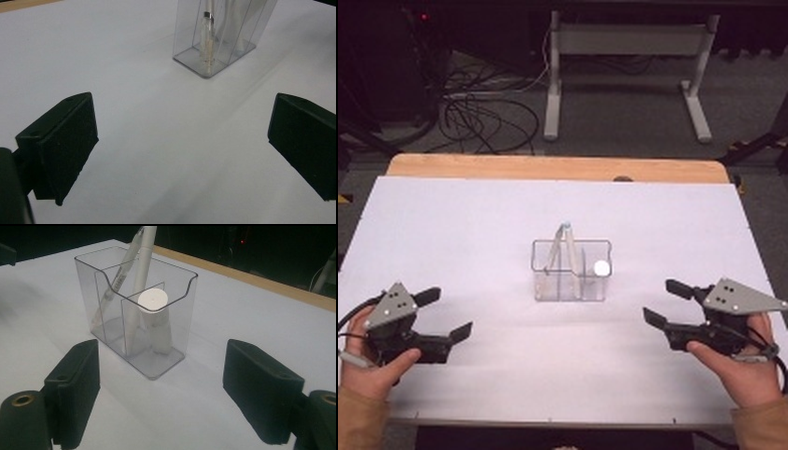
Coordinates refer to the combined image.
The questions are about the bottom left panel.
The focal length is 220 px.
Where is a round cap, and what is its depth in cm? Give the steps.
Pixel: (152, 300)
Edge pixels: (138, 299), (167, 299)
Size in pixels = 167 − 138 = 29 px
Physical size ≈ 2.7 cm
Distance = focal length × physical size / size in pixels = 220 × 2.7 / 29 = 20.5 cm
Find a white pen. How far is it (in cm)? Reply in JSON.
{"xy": [141, 275], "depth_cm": 23.9}
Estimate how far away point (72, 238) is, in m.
0.786
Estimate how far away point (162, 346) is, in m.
0.213
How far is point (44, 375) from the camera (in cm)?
24.1
